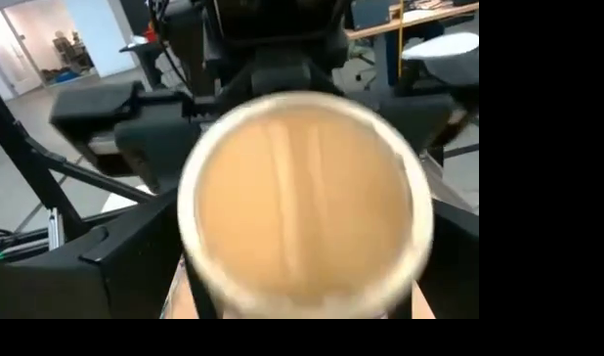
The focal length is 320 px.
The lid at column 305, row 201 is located 1.0 inches from the end effector's fingertips.
